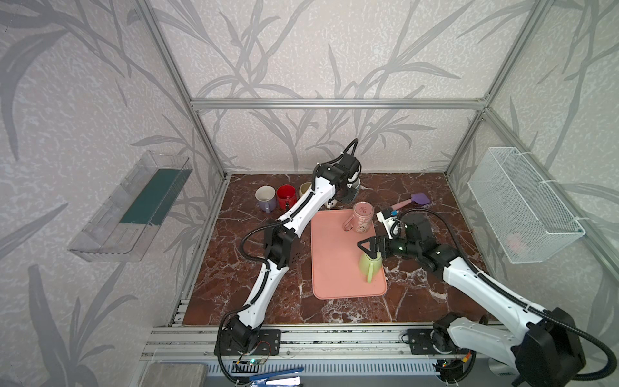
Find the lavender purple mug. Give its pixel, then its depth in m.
(265, 195), 1.061 m
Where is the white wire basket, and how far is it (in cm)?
(527, 229), 77.4 cm
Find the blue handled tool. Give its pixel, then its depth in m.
(290, 378), 0.687 m
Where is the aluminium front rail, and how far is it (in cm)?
(345, 351), 74.5 cm
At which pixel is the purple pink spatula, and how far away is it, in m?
(420, 198), 1.140 m
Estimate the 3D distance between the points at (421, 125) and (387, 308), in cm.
78.2
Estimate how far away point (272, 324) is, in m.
0.80
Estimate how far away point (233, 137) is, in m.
1.11
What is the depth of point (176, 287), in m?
0.91
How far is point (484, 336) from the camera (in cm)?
54.1
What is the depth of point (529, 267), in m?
0.79
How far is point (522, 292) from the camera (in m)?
0.82
